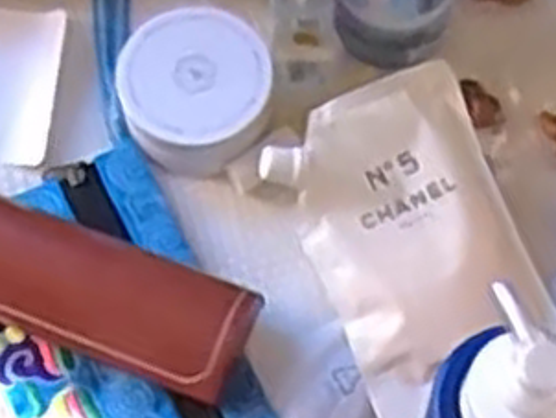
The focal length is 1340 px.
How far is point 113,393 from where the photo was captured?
2.109 feet

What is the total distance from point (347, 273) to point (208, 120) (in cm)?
10.4

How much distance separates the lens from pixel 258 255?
671 millimetres

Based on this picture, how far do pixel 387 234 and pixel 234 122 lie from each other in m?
0.094

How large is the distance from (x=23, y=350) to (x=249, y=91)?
17.0 centimetres

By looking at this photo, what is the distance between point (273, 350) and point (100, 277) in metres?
0.093

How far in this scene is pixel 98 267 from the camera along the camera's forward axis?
0.634 meters

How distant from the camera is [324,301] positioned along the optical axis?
65.1 centimetres

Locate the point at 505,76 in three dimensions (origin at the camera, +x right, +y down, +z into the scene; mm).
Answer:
(121, -70, 716)

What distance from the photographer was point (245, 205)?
688mm

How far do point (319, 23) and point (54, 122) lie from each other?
0.149 meters

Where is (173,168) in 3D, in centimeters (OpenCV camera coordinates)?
(-5.3, -2.1, 68.7)

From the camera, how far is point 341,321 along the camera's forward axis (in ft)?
2.116

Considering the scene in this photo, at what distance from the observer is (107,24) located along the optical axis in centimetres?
72.4

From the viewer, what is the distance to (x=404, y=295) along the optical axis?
0.630m

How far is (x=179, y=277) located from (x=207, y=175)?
83mm

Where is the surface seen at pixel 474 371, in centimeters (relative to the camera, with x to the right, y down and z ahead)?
(7.0, 5.8, 47.6)

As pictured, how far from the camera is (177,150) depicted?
67.1 cm
